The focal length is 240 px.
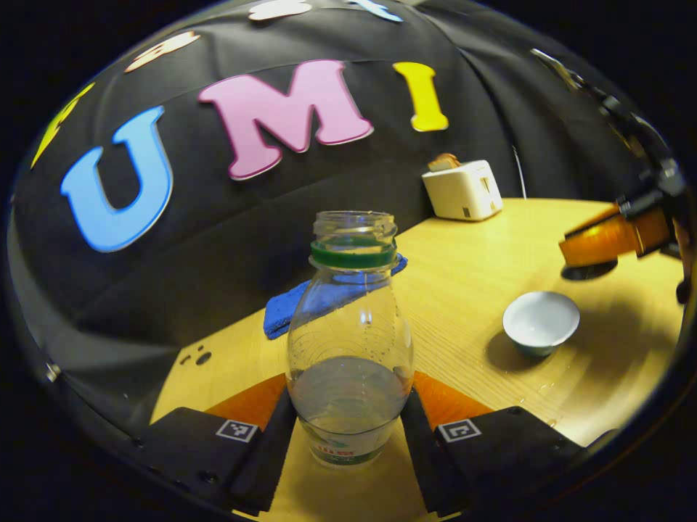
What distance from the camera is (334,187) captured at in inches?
21.10

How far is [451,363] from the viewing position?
0.21 meters

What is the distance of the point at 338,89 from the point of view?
43.3 cm

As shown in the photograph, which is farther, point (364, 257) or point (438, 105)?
point (438, 105)

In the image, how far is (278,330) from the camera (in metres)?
0.41

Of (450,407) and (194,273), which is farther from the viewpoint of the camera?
(194,273)

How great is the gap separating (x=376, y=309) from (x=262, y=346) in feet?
1.27

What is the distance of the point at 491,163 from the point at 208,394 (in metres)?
1.19

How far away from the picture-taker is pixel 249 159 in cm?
42.6

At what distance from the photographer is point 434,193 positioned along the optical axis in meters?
0.64

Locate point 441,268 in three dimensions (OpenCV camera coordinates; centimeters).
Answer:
(17.3, 1.6, 41.7)

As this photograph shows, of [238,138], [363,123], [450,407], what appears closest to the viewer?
[450,407]

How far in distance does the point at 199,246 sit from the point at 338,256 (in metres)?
0.48

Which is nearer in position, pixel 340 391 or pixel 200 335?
pixel 340 391

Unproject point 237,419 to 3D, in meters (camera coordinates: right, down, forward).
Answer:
(-0.047, 0.074, 0.067)

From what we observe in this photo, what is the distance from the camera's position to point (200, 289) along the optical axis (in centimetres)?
47.0

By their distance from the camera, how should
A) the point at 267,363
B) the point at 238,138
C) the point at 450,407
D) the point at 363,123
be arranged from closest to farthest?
the point at 450,407
the point at 267,363
the point at 238,138
the point at 363,123

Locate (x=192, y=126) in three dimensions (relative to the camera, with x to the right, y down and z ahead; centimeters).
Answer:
(-33.9, -33.1, 33.3)

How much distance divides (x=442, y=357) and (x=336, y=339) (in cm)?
20.2

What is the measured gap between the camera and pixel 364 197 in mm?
581

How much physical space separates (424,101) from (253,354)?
87.8 cm

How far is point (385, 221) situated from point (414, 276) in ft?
1.17

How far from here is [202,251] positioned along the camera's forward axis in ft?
1.47
